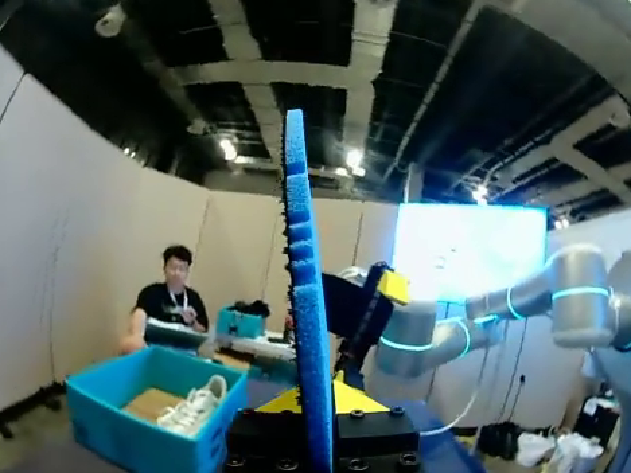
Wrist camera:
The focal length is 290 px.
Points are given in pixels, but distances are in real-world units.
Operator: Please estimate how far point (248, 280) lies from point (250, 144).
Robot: Around 426.9 cm, point to point.
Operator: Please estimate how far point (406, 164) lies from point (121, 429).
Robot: Around 608.2 cm, point to point.
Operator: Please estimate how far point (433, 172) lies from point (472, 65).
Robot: Around 284.1 cm, point to point.
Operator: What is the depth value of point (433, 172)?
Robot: Roughly 560.6 cm.
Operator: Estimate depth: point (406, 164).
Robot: About 565.6 cm.
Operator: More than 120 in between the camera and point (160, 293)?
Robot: no
